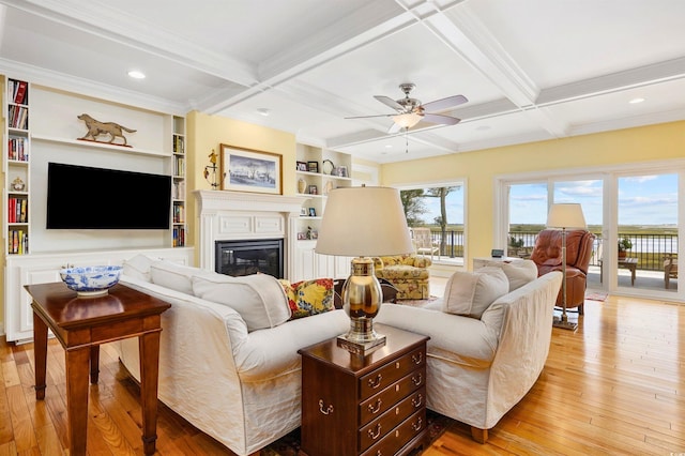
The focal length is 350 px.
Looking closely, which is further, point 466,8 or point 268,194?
point 268,194

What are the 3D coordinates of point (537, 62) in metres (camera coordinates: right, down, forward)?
(1.90, -1.61, 3.46)

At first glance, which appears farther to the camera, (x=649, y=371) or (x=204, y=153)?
(x=204, y=153)

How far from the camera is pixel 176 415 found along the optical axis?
2145 millimetres

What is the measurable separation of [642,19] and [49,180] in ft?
18.1

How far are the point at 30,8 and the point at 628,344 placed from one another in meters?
5.50

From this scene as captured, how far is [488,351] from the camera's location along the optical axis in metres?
1.76

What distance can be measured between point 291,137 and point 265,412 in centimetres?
460

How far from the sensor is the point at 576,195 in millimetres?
5836

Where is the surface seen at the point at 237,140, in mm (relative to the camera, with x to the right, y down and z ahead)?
(-1470, -1216, 4949)

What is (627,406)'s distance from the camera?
223cm

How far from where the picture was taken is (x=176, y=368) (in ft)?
6.51

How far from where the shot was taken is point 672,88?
4.02 meters

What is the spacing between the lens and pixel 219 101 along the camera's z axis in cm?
415

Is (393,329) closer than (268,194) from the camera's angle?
Yes

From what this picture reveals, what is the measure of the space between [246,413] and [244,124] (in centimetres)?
424

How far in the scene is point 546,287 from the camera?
2336 mm

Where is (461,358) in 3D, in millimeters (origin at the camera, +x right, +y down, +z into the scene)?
(625, 681, 1858)

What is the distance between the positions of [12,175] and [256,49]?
8.89ft

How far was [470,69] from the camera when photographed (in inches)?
139

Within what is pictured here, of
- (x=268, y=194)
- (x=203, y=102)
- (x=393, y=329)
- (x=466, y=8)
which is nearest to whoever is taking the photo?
(x=393, y=329)

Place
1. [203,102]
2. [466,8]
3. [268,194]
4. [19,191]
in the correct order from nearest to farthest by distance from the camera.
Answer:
[466,8] < [19,191] < [203,102] < [268,194]

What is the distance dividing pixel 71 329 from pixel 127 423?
3.06ft
